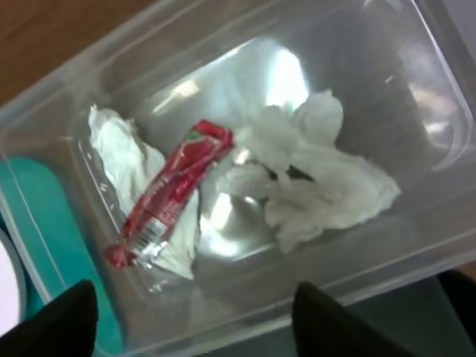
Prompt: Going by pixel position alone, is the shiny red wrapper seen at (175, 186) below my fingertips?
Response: No.

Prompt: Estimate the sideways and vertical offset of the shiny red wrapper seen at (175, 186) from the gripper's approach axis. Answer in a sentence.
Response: The alignment correction needed for the shiny red wrapper seen at (175, 186) in the gripper's frame is 1.5 centimetres left and 4.1 centimetres down.

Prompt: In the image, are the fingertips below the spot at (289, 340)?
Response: No.

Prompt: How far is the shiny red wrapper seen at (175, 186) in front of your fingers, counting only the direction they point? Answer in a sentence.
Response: Along where the gripper points, the separation between its tips and the shiny red wrapper seen at (175, 186) is 16.1 centimetres.

